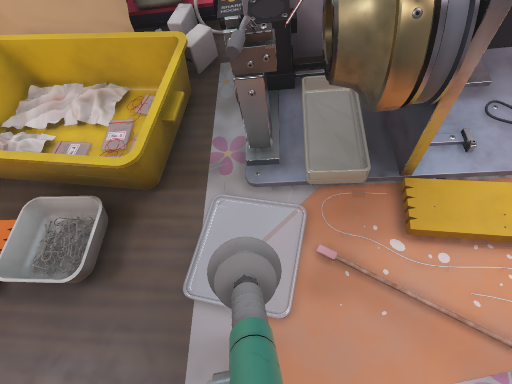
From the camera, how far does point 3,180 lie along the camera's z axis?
0.352 m

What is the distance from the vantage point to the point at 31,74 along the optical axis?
0.408 m

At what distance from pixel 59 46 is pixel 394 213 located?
1.370 ft

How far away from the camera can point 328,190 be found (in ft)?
0.957

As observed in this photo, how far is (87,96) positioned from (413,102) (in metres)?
0.355

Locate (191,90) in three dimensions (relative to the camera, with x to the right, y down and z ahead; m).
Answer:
(-0.082, -0.129, 0.387)

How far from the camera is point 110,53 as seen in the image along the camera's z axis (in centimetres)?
36.1

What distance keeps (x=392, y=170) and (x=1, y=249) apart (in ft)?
1.246

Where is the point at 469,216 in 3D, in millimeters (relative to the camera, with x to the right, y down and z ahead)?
(174, 20, 248)

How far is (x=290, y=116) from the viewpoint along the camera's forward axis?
335mm

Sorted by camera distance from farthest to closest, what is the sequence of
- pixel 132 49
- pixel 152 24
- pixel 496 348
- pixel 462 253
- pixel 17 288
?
1. pixel 152 24
2. pixel 132 49
3. pixel 17 288
4. pixel 462 253
5. pixel 496 348

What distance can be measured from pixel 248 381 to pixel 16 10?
1.751 ft

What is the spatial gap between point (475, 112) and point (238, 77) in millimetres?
246

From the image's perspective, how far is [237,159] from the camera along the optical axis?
325mm

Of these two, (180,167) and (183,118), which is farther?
(183,118)

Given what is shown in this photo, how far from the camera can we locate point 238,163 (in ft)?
1.056

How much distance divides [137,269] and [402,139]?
26.5cm

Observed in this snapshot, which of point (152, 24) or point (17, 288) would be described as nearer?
point (17, 288)

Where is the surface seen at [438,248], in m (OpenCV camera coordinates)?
(0.151, 0.047, 0.253)

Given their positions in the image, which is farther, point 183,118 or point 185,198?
point 183,118

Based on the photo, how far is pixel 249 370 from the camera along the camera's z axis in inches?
3.76

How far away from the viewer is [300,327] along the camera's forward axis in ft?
0.775

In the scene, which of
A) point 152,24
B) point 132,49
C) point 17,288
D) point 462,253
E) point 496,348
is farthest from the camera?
point 152,24
